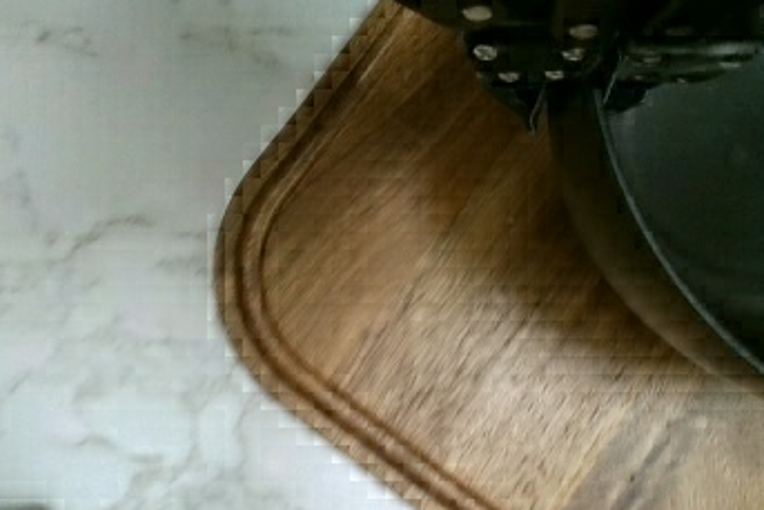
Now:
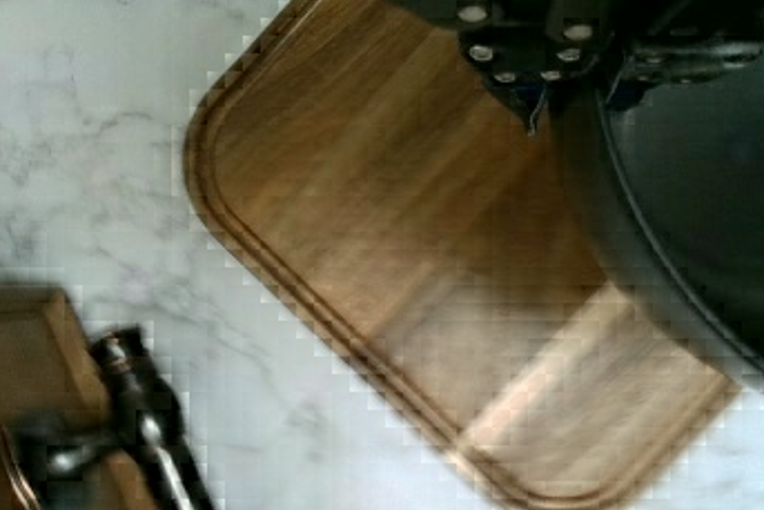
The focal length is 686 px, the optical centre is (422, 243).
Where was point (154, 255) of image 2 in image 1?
[179, 434]
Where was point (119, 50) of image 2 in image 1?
[91, 124]
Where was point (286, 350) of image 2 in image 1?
out of view
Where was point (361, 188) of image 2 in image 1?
[494, 301]
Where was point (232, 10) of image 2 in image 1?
[260, 53]
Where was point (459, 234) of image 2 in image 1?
[647, 355]
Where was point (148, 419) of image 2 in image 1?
out of view
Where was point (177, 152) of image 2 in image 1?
[200, 273]
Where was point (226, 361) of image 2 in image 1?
out of view
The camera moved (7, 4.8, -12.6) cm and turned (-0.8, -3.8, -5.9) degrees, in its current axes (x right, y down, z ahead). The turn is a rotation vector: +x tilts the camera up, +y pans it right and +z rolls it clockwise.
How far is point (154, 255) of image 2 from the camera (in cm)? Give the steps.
Same point in image 1: (179, 434)
Lens distortion: small
With the camera's turn undone = (179, 434) rotated by (0.8, 3.8, 5.9) degrees = (213, 397)
Parallax in y = 397 - 255 = 142 px
Pixels from centre = 397 - 243 = 154 px
Depth = (focal length × move down - pixels from centre × move ahead) / parallax = (686 × 4.8 - 154 × (-12.6)) / 142 = (3292.8 - (-1940.4)) / 142 = 5233.2 / 142 = 36.9 cm
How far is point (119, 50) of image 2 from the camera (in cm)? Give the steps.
Same point in image 1: (91, 124)
Lens distortion: small
With the camera's turn undone = (91, 124) rotated by (0.8, 3.8, 5.9) degrees = (158, 87)
Parallax in x = 158 - 119 = 39 px
Pixels from centre = 158 - 422 = -264 px
Depth = (focal length × move right - pixels from centre × move ahead) / parallax = (686 × 7 - (-264) × (-12.6)) / 39 = (4802 - 3326.4) / 39 = 1475.6 / 39 = 37.8 cm
